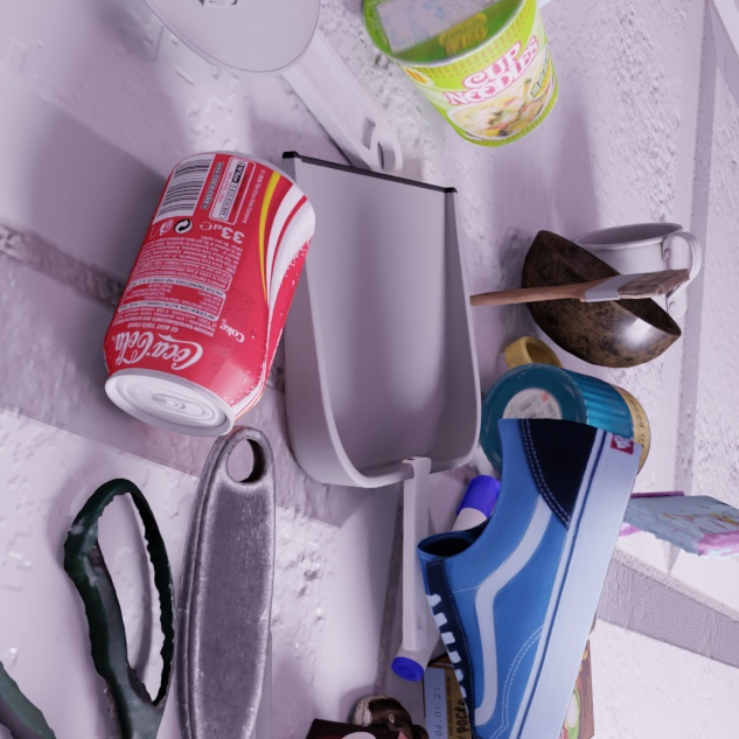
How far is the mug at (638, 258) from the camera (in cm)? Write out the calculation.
Edge pixels: (575, 238), (680, 319)
True size parallel to the image plane ≈ 10.3 cm
Size in pixels = √((680 - 575)² + (319 - 238)²) = 133 px
Focal length ≈ 1070 px
Depth = focal length · true size / size in pixels = 1070 · 10.3 / 133 = 82.9 cm
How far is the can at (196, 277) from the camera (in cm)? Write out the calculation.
Edge pixels: (254, 158), (164, 429)
True size parallel to the image plane ≈ 11.5 cm
Size in pixels = √((254 - 164)² + (429 - 158)²) = 286 px
Depth = focal length · true size / size in pixels = 1070 · 11.5 / 286 = 43.0 cm
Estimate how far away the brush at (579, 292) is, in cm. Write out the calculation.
Edge pixels: (469, 301), (688, 280)
True size parallel to the image plane ≈ 13.2 cm
Size in pixels = √((688 - 469)² + (301 - 280)²) = 220 px
Depth = focal length · true size / size in pixels = 1070 · 13.2 / 220 = 64.2 cm
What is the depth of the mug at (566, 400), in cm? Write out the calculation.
Edge pixels: (480, 414), (646, 414)
True size parallel to the image plane ≈ 11.3 cm
Size in pixels = 646 - 480 = 166 px
Depth = focal length · true size / size in pixels = 1070 · 11.3 / 166 = 72.8 cm
